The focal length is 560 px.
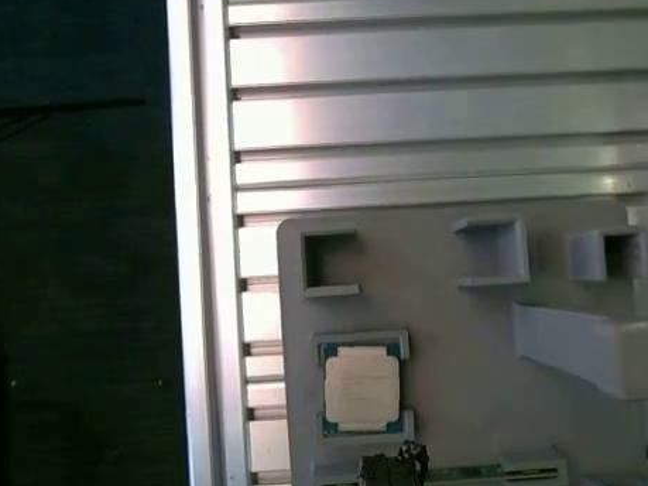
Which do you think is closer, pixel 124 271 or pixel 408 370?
pixel 408 370

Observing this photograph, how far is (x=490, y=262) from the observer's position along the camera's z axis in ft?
1.110

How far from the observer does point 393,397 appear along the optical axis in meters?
0.320

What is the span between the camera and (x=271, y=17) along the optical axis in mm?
360

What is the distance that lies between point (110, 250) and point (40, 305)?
7.51 inches

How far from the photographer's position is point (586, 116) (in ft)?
1.142

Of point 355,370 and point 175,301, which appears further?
point 175,301

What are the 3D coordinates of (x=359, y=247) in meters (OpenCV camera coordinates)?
(0.022, 0.003, 0.343)

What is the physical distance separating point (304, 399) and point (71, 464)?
3.442ft

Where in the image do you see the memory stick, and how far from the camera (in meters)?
(468, 475), 0.317 meters

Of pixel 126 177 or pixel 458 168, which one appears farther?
pixel 126 177

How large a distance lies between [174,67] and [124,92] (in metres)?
0.945

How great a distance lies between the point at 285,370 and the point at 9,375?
109.0 cm

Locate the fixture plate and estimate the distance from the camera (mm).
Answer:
(468,339), 336 mm

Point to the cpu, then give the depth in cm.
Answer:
[362, 387], 32.1 cm

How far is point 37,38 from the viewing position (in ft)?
4.080

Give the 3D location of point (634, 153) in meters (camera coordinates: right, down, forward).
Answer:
(0.198, -0.057, 0.346)

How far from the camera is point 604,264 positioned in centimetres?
29.7

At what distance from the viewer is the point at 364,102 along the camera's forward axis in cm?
35.4

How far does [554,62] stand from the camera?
1.152ft
